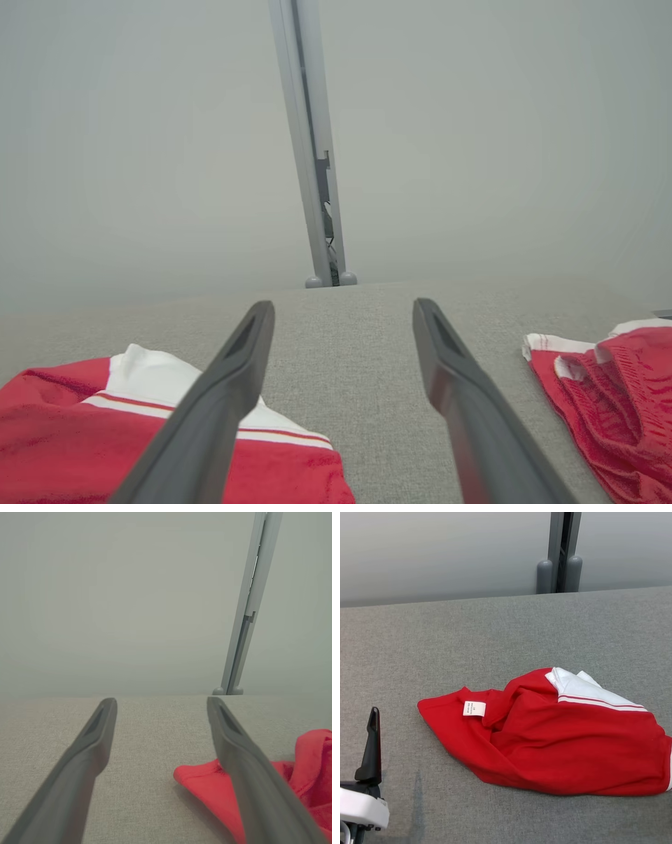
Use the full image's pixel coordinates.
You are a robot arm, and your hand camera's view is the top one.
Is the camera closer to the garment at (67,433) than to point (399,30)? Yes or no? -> Yes.
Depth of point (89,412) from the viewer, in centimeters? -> 18.2
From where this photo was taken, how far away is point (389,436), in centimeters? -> 23.4
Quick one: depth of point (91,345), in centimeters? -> 38.9
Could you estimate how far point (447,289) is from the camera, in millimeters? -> 424
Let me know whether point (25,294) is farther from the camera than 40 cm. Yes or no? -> Yes.
